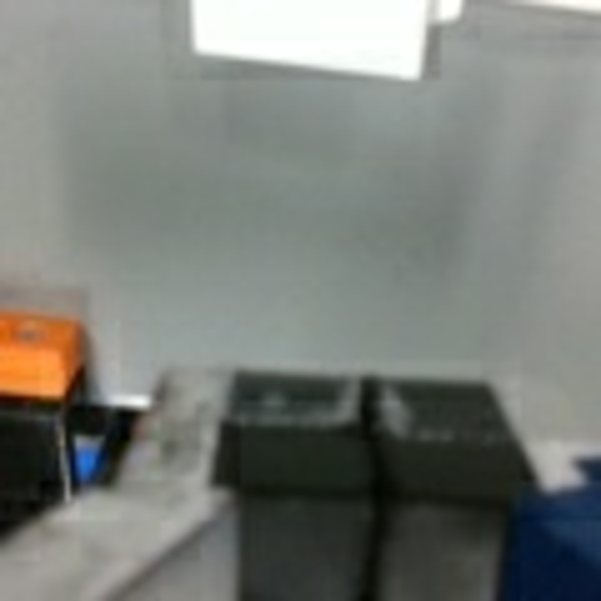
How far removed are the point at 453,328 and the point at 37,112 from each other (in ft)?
0.374

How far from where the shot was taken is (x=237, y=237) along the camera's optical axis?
0.190m

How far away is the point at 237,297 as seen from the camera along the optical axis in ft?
0.653

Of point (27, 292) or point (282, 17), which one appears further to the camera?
point (27, 292)

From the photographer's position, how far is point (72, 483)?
216mm

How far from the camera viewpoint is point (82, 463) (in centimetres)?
23.2

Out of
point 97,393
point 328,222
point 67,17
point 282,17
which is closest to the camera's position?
point 282,17

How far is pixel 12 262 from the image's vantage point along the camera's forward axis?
0.643 feet

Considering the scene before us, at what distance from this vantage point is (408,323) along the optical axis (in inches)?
7.91

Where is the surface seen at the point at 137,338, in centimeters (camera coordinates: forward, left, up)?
(20.6, 5.1, -0.4)

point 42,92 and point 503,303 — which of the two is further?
point 503,303

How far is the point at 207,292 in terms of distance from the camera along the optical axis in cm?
19.8

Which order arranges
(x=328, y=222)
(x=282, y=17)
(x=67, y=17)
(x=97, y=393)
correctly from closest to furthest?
(x=282, y=17) < (x=67, y=17) < (x=328, y=222) < (x=97, y=393)

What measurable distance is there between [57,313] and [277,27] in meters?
0.103

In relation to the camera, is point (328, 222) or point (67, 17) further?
point (328, 222)

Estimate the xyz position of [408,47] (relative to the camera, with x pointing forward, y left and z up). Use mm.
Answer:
(138, -15, 50)

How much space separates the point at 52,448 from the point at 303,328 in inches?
3.04

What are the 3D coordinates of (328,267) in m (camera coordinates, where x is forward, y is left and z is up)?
(0.193, -0.001, 0.014)

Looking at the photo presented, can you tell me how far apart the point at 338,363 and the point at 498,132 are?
74 millimetres

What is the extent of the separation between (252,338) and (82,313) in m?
0.046

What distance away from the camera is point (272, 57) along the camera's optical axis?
0.469ft

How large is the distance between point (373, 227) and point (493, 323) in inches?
1.65

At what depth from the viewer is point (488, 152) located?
0.177 meters
